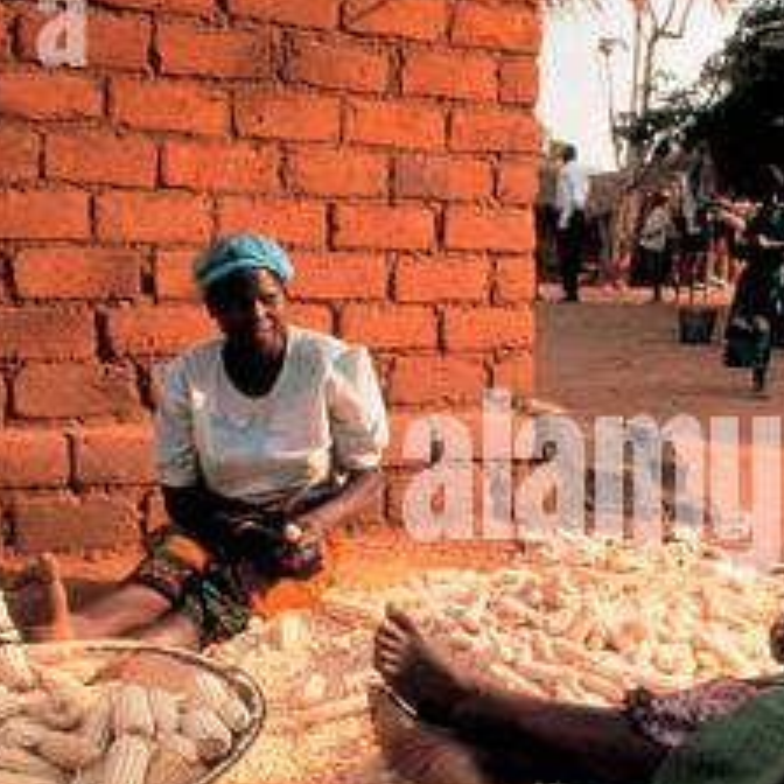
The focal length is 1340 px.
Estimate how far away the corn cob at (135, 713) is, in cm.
255.1
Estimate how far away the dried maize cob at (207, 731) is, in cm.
257.6
